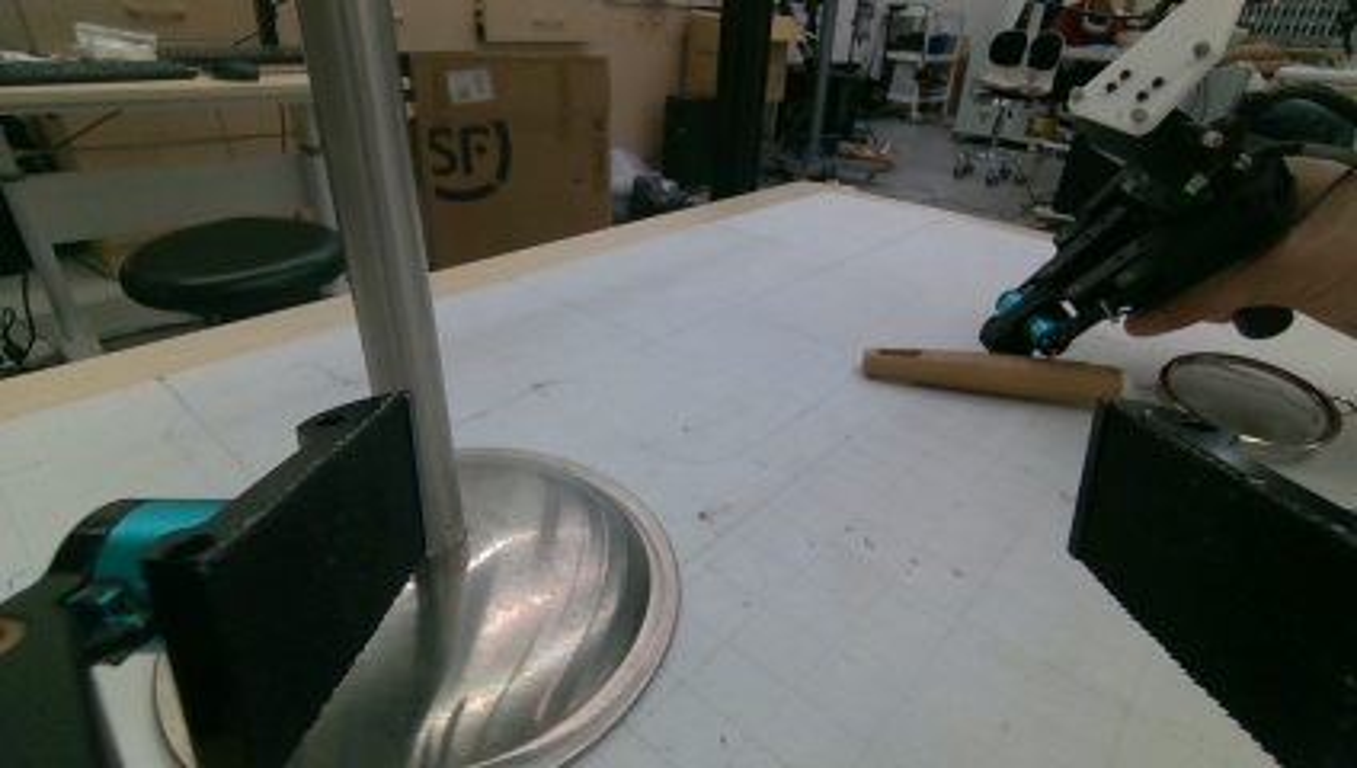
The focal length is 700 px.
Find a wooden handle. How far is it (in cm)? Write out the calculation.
Location: (974, 372)
Opposite edges: (862, 362), (1120, 387)
Size in the image = √((1120 − 862)² + (387 − 362)²) = 259 px
Physical size ≈ 12.6 cm
Distance from the camera = focal length × physical size / size in the image = 700 × 12.6 / 259 = 34.1 cm
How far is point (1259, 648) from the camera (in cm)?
6.8
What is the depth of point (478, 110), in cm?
178.1
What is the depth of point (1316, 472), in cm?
31.1
